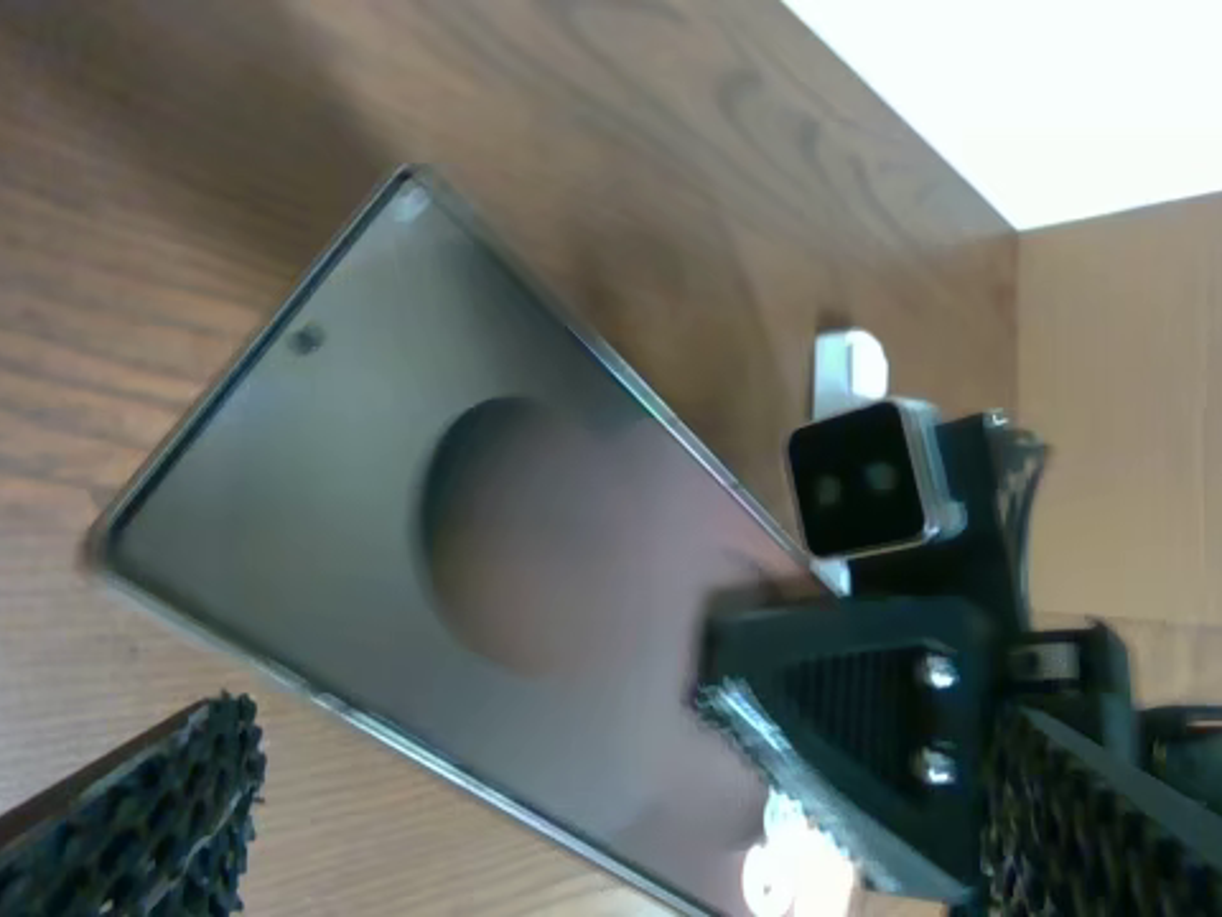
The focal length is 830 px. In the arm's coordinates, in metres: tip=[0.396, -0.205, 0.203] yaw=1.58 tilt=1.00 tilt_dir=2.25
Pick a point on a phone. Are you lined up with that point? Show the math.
Phone: pixel (428, 513)
Spot straight below the gripper: (436, 707)
Gap right in the picture ~ 0.000 m
Gap up in the picture ~ 0.028 m
Picture right, in the arm's axes = (cos(yaw), sin(yaw)) = (cos(1.58), sin(1.58)) = (-0.009, 1.000)
Picture up, in the arm's axes = (-sin(yaw), cos(yaw)) = (-1.000, -0.009)
Move = gap right * picture right + gap up * picture up = 0.000 * (-0.009, 1.000) + 0.028 * (-1.000, -0.009) = (-0.028, 0.000) m
New position = tip + move = (0.396, -0.205) + (-0.028, 0.000) = (0.368, -0.205) m
Length of the move = sqrt((-0.028)**2 + 0.000**2) = 0.028 m
Lined up (within 0.02 m)? 0.028 >= 0.02, so no
